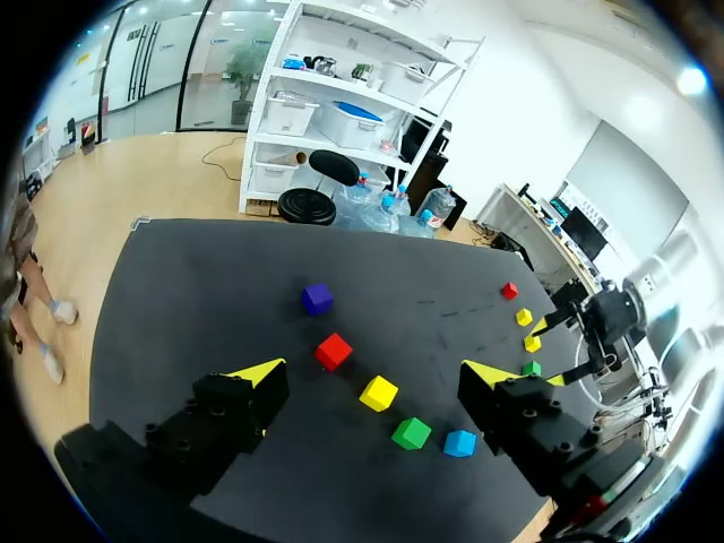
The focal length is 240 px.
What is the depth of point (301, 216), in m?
1.093
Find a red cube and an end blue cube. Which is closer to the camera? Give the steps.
Red cube: at (333, 351), depth ≈ 26.1 cm
End blue cube: at (318, 299), depth ≈ 30.2 cm
Comparison: 26.1 < 30.2
Closer to the camera: red cube
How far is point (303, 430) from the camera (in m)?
0.211
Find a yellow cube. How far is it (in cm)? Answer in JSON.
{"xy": [378, 396], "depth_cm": 24.4}
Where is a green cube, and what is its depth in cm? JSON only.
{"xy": [411, 434], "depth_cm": 22.3}
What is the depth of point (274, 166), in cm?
124.9
